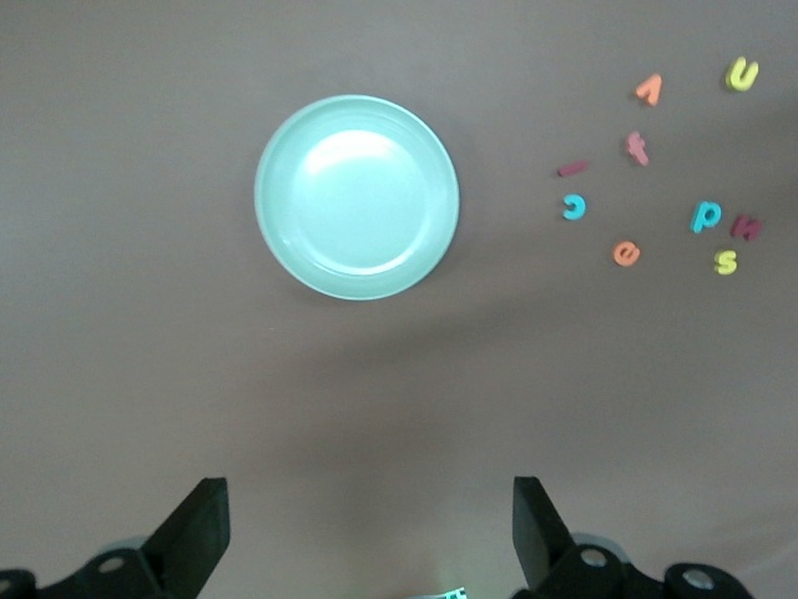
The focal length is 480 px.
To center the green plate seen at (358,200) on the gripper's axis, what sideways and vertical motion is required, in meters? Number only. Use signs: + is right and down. (-0.035, -0.139)
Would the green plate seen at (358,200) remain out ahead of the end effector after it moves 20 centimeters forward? yes
